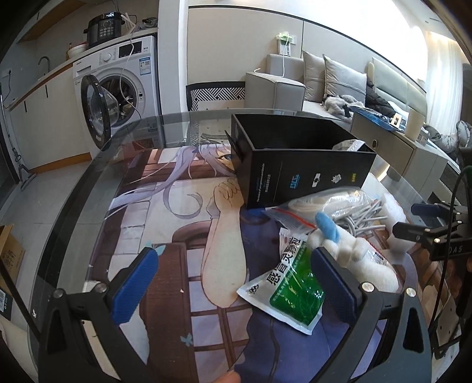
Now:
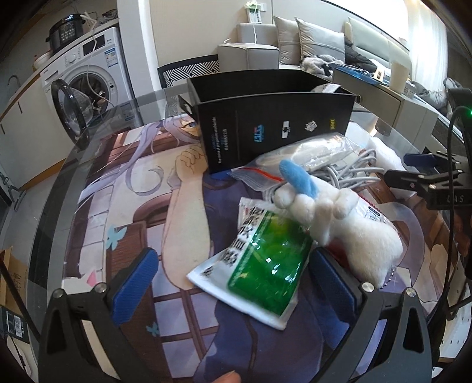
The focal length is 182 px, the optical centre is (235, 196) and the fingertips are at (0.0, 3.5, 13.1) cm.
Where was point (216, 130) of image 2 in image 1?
[262, 175]
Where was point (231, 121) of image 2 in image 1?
[275, 169]
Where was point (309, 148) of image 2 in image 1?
[335, 201]
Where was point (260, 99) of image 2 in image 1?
[302, 154]
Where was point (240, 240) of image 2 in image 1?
[283, 264]
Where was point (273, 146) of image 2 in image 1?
[303, 193]
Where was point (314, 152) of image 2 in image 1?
[339, 204]
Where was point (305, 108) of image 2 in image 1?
[334, 163]
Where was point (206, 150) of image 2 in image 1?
[248, 189]
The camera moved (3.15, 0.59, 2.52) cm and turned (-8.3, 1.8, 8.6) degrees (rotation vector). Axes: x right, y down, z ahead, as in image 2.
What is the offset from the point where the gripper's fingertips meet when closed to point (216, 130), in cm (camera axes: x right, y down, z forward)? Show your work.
Same point in image 1: (262, 175)
Lens distortion: small
Without the rotation = (262, 175) rotated by (8.3, -1.8, -8.6) degrees = (251, 144)
Parallax in x = 251 − 216 = 35 px
Pixels from centre = 251 − 235 = 16 px
Depth = (focal length × move right − pixels from centre × move ahead) ÷ parallax = (182 × 3.15 − 16 × 2.52) ÷ 35 = (573.3 − 40.32) ÷ 35 = 532.98 ÷ 35 = 15.2 cm
Right of the camera ≈ -1.6 cm
Down from the camera ≈ -5.7 cm
From the fingertips = (right, down, depth) − fingertips = (-1.6, -5.7, 15.2) − (0.0, 3.5, 13.1) = (-1.6, -9.2, 2.1) cm
Would closing now pinch that exact spot? no
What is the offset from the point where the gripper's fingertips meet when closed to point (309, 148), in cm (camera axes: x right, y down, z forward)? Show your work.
Same point in image 1: (335, 201)
Lens distortion: too large to triangulate
Estimated depth ≈ 12.8 cm
Right of the camera ≈ 5.7 cm
Down from the camera ≈ -3.7 cm
From the fingertips = (right, down, depth) − fingertips = (5.7, -3.7, 12.8) − (0.0, 3.5, 13.1) = (5.7, -7.2, -0.3) cm
Would closing now pinch that exact spot? no
